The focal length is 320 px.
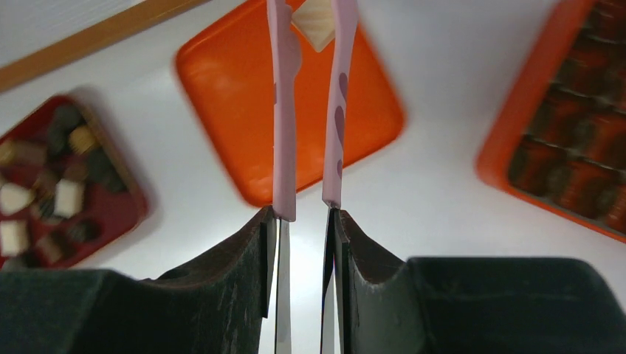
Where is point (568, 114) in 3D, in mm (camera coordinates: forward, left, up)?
(257, -203, 49)

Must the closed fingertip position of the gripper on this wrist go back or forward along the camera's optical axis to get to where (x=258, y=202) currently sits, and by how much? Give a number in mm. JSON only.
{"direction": "forward", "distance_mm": 188}

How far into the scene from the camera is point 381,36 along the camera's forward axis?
302 millimetres

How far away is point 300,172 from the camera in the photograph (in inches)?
12.84

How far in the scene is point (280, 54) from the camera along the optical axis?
14.9cm

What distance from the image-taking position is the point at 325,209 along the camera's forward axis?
0.33m

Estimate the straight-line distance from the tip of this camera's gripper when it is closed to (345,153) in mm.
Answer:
177

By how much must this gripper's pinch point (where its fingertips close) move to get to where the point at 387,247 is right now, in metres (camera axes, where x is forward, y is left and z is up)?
(0.177, -0.075, -0.055)

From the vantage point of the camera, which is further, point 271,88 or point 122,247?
point 122,247

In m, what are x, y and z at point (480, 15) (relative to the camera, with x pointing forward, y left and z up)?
(0.289, -0.147, 0.146)

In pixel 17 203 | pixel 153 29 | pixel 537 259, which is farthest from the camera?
pixel 17 203

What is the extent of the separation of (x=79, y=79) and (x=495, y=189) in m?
0.45

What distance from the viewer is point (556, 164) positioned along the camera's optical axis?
0.27 m

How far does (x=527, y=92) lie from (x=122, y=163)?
0.39 m

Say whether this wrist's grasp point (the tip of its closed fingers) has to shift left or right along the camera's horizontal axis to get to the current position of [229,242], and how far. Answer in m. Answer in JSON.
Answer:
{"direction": "left", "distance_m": 0.022}

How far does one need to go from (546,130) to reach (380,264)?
26.2 centimetres

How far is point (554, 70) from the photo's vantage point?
233 millimetres

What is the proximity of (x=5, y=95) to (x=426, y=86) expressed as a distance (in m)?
0.47

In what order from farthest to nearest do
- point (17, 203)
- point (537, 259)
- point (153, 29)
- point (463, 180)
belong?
point (17, 203) > point (153, 29) > point (463, 180) > point (537, 259)

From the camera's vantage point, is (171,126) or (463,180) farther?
(171,126)

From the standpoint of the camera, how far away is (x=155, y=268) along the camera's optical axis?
0.37 meters

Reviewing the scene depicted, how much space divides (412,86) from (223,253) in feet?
0.87

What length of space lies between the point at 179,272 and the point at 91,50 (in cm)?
36.9

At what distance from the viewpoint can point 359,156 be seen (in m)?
0.32

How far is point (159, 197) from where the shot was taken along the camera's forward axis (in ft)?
1.16

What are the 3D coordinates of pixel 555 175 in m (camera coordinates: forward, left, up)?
(0.271, -0.202, 0.000)

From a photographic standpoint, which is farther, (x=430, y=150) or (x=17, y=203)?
(x=17, y=203)
